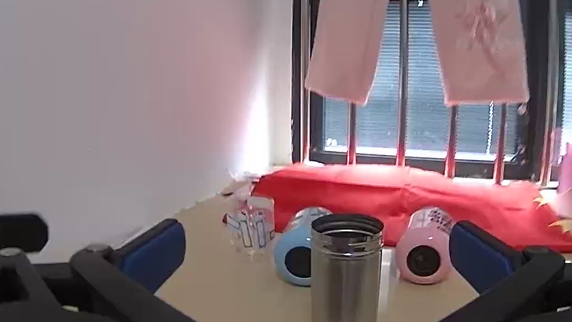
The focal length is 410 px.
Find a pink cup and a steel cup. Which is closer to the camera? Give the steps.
Pink cup: pixel (424, 252), depth: about 49.2 cm
Steel cup: pixel (345, 271), depth: about 32.2 cm
Comparison: 32.2 < 49.2
Answer: steel cup
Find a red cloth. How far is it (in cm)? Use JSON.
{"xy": [405, 197], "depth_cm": 78.7}
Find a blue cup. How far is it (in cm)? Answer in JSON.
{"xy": [299, 249], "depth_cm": 49.1}
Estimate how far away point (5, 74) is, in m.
0.387
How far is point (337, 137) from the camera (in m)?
1.171
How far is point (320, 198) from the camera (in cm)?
80.9
